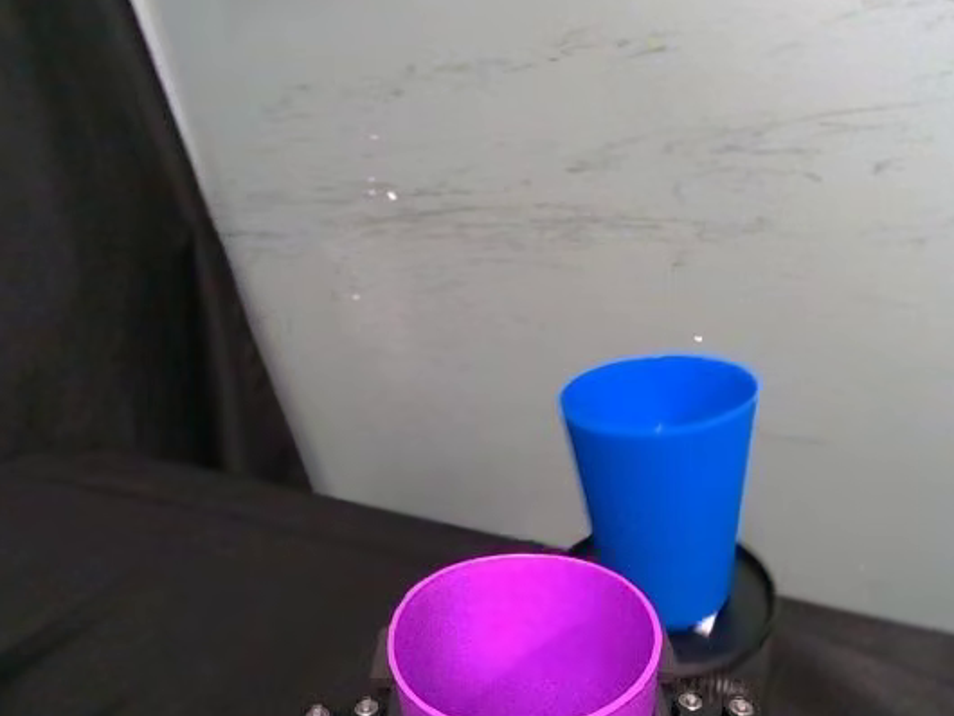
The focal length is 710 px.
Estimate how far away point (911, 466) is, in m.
0.575
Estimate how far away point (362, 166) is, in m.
0.750
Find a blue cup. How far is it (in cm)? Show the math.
Pixel: (665, 463)
Endpoints: (579, 478), (740, 500)
Apparent span = √((740 − 579)² + (500 − 478)²) = 162 px
True span ≈ 5.1 cm
Distance = focal length × true span ÷ apparent span = 710 × 5.1 ÷ 162 = 22.4 cm
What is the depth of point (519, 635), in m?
0.156
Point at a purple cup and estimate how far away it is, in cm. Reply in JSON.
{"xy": [521, 653], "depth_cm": 15.7}
